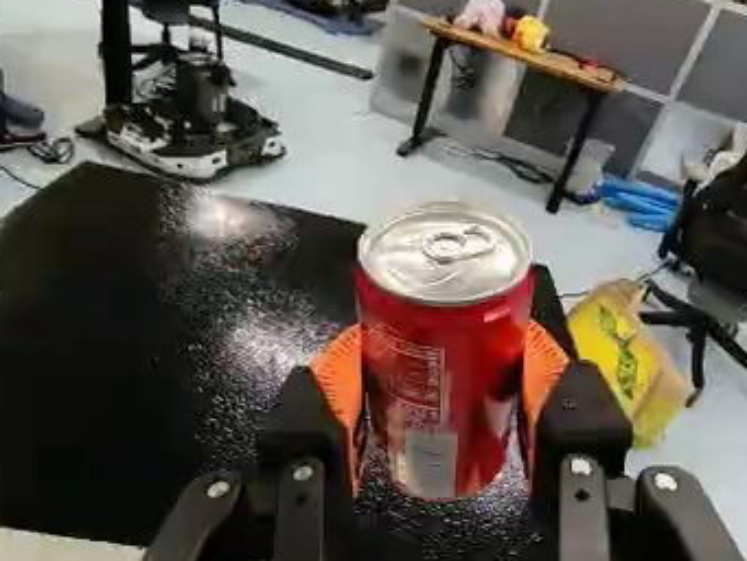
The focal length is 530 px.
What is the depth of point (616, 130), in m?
2.923
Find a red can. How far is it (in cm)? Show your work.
Pixel: (434, 382)
Opposite edges: (364, 350), (522, 350)
Apparent size = 522 - 364 = 158 px
True size ≈ 4.0 cm
Depth = focal length × true size / apparent size = 530 × 4.0 / 158 = 13.4 cm
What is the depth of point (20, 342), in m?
0.304
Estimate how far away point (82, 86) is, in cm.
247.8
